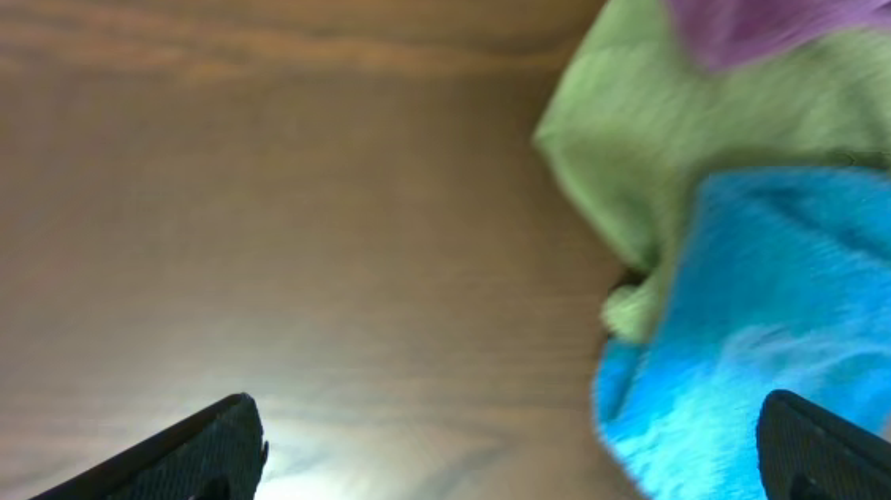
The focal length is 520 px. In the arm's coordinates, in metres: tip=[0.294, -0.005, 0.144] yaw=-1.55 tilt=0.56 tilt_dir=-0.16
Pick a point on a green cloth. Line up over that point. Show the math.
Green cloth: at (883, 100)
Spot straight below the gripper: (466, 357)
Error right in the image ≈ 0.162 m
Error up in the image ≈ 0.107 m
Image right, in the arm's axes = (cos(yaw), sin(yaw)) = (cos(-1.55), sin(-1.55)) = (0.021, -1.000)
Image up, in the arm's axes = (-sin(yaw), cos(yaw)) = (1.000, 0.021)
Move = error right × image right + error up × image up = 0.162 × (0.021, -1.000) + 0.107 × (1.000, 0.021) = (0.110, -0.160) m
Target = tip + move = (0.294, -0.005) + (0.110, -0.160) = (0.404, -0.165) m
Length of the move = √(0.110² + (-0.160)²) = 0.194 m
Lined up already (within 0.02 m)? 0.194 ≥ 0.02, so no
